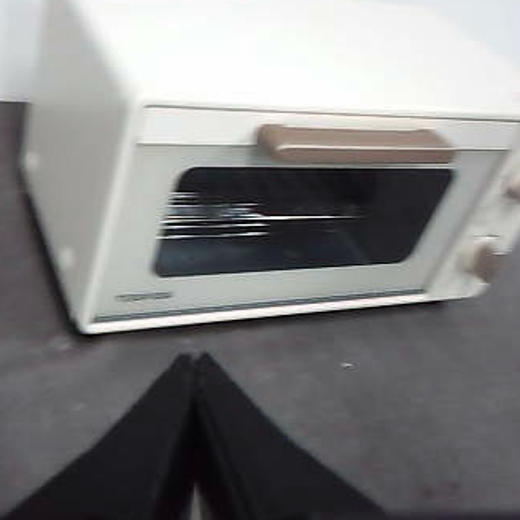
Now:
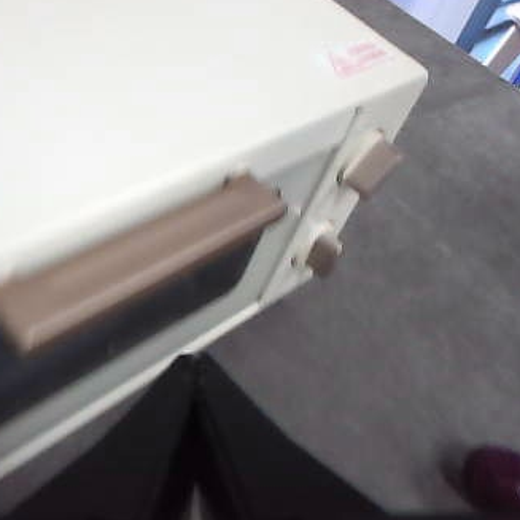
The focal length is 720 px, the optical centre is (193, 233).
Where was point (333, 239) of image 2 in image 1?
[498, 246]
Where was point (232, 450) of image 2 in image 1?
on the gripper
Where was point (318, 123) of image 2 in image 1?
[490, 118]
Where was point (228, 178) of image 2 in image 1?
[420, 129]
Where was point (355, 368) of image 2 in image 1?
[501, 374]
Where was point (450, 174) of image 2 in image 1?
out of view
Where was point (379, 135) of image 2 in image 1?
out of view
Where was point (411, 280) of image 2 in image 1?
out of view
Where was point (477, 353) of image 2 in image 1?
out of view
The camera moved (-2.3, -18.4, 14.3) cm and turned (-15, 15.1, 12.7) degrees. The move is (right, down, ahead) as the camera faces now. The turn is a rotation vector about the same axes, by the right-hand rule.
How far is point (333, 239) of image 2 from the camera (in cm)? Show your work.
Match in image 1: (498, 246)
Lens distortion: small
Without the rotation = (498, 246) rotated by (15, -15.1, -12.7) degrees = (275, 15)
Shift in y = 15 - 239 = -224 px
Pixels from centre = 15 - 233 = -218 px
Depth = (focal length * move down - pixels from centre * move ahead) / shift = (720 * (-18.4) - (-218) * 14.3) / (-224) = (-13248 - (-3117.4)) / (-224) = -10130.6 / (-224) = 45.2 cm
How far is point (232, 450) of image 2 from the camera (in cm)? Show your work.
Match in image 1: it moves with the camera, so can't triangulate
Estimated depth: about 9.3 cm
